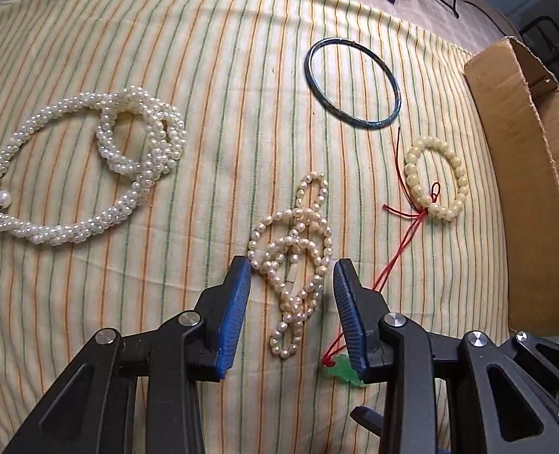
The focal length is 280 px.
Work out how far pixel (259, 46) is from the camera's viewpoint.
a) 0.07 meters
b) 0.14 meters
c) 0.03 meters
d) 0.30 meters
b
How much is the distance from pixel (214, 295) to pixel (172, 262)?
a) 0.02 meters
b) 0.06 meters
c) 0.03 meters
c
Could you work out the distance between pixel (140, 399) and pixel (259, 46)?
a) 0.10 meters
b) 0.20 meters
b
